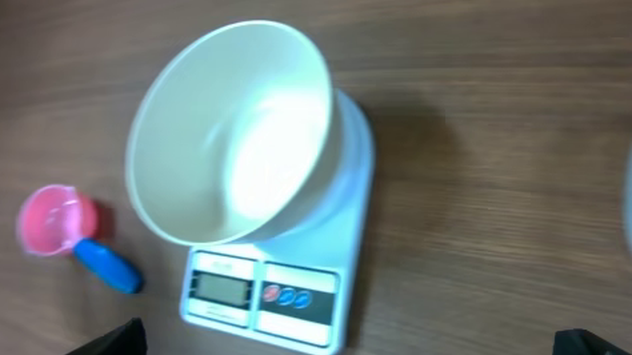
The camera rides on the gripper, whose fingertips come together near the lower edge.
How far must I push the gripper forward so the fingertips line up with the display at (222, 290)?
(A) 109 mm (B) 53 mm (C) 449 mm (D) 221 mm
D
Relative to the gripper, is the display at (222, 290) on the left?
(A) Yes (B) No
A
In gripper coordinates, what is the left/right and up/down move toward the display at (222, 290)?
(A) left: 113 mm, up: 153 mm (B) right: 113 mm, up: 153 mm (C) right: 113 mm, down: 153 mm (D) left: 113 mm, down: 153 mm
D
